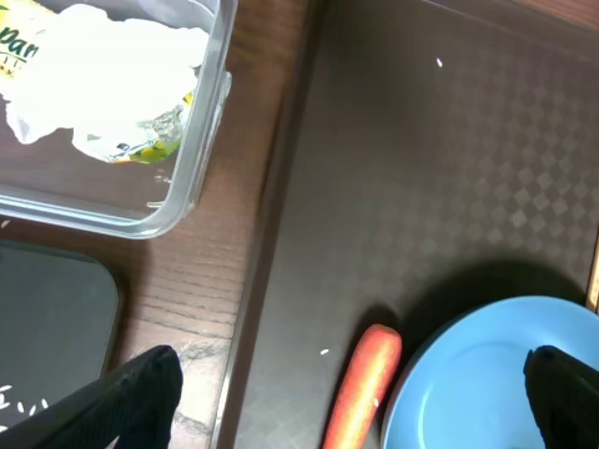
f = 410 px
### How far forward must the end effector still travel before its fingertips draw level with the plate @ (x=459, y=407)?
Along the gripper's pointing direction, the plate lies ahead of the fingertips by 139 mm.

### How far left or right of the fingertips is the carrot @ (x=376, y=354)?
The side-to-side move that centers the gripper on the carrot is 13 mm to the right.

### Which direction, left or right, aligns the end effector with the plate?
The lateral correction needed for the plate is to the right.

### Looking down the gripper's axis, how far ahead of the tips is the carrot?
For the fingertips to be even with the carrot, the arm must advance 128 mm.

### If I want the jaws centered on the plate vertically in the wrist view, how far up or down do I go?
In the eye-in-hand camera, the up/down gap between the gripper's aim and the plate is 181 mm down.

